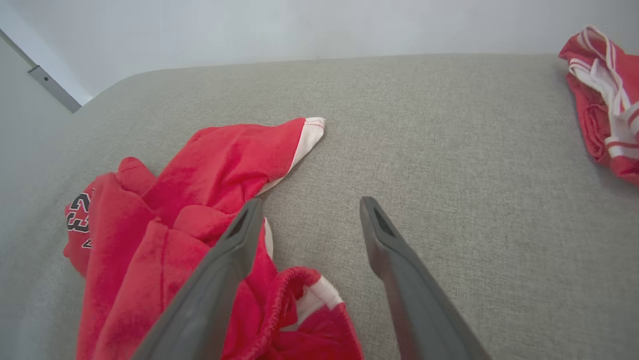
1. Is the point at column 264, row 51 nearer the camera than the point at column 123, row 197 is? (Y/N)
N
2. Of the point at column 67, row 84 and the point at column 73, row 32, which one is farther from the camera? Tell me briefly.
I think the point at column 67, row 84.
3. Camera-wise, the point at column 179, row 129 or the point at column 465, row 199, which is closer? Tell me briefly.
It's the point at column 465, row 199.
4. What is the true 3D distance from the point at column 264, row 51 to the point at column 465, row 199? Use m. Tell me briefly.
About 0.556 metres.
5. How far does the point at column 312, row 232 lie from the point of view of this shot? Use m. Tell me briefly.
Depth: 0.183 metres.
